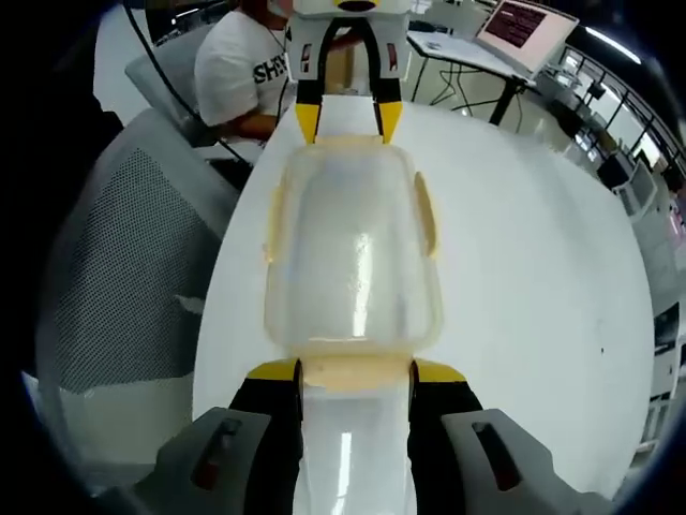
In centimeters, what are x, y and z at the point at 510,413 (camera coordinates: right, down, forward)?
(17.8, 17.1, 16.3)

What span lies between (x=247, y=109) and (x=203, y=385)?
55.0 cm

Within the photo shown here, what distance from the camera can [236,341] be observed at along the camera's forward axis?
195 mm

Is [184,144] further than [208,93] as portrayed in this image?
No

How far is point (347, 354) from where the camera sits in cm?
11.6

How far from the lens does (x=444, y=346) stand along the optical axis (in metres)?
0.199

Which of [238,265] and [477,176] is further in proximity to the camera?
[477,176]

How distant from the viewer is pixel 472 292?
0.728 ft

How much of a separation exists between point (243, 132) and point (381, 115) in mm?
439

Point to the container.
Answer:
[352, 252]

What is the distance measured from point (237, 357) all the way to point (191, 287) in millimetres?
128

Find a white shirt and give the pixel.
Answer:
(241, 64)

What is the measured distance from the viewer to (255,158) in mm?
403

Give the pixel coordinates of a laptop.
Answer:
(515, 23)

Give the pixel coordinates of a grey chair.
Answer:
[118, 247]

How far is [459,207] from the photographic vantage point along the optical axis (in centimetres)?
26.8

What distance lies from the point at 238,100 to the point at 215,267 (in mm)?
414

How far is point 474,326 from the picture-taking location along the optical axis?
206 mm

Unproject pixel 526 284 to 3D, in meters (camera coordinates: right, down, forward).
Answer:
(0.224, 0.031, 0.226)

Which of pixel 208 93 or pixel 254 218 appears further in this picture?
pixel 208 93

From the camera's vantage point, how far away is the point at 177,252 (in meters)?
0.222
